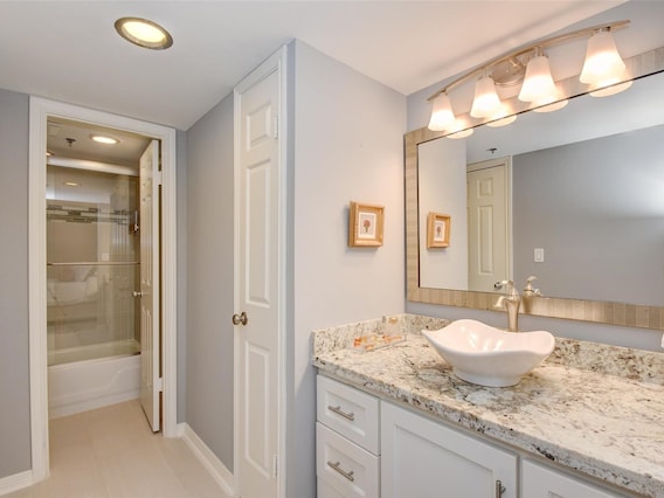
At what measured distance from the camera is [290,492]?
1.47 meters

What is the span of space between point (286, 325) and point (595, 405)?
1085 millimetres

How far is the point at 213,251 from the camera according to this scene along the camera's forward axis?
2.13m

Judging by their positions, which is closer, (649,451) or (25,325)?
(649,451)

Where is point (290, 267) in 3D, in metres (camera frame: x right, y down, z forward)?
(-0.17, 0.08, 1.46)

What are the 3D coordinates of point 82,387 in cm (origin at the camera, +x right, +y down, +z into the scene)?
(-206, 115, 296)

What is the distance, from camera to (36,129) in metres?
2.03

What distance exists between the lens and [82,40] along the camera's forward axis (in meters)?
1.47

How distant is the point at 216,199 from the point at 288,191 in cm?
79

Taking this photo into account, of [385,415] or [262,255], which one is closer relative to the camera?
[385,415]

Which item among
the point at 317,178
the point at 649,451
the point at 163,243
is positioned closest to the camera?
the point at 649,451

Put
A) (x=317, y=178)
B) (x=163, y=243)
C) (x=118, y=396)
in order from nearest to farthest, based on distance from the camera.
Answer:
(x=317, y=178)
(x=163, y=243)
(x=118, y=396)

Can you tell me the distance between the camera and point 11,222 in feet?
6.47

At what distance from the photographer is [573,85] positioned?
4.28ft

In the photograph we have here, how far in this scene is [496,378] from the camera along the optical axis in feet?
3.62

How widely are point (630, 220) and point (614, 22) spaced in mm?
697

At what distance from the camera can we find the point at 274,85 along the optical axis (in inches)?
61.4

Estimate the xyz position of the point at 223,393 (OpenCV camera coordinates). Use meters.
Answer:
(-0.61, 0.82, 2.01)

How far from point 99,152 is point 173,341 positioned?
2.05 meters

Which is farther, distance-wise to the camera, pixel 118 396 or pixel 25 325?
pixel 118 396

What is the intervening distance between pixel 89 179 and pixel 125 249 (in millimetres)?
786

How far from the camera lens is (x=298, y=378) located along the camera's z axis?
1474 millimetres

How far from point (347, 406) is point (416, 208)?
3.41 ft
